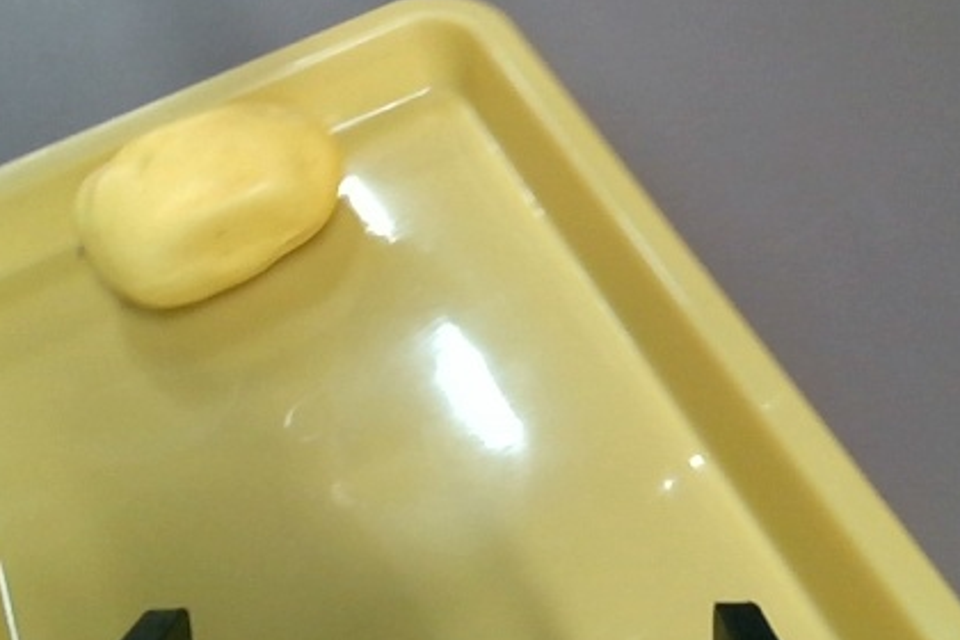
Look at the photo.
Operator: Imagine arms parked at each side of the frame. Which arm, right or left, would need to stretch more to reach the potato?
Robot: Right
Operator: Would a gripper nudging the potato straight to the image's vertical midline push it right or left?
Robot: Right
